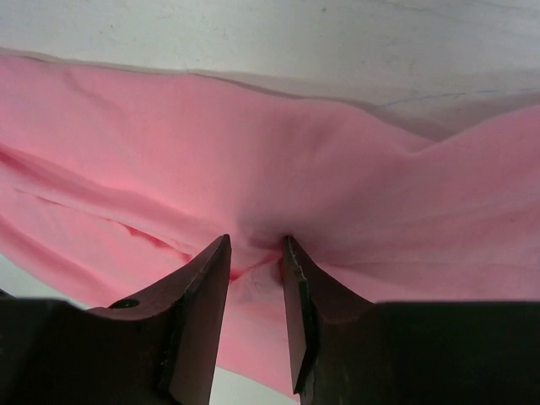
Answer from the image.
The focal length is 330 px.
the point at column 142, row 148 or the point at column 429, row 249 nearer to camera the point at column 429, row 249
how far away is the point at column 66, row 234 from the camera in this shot 10.6 in
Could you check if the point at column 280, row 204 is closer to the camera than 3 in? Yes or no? no
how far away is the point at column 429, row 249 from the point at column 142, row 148 6.1 in
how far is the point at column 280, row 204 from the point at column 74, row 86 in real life 5.6 in
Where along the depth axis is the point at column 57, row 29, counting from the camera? 7.0 in
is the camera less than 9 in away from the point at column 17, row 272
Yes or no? no
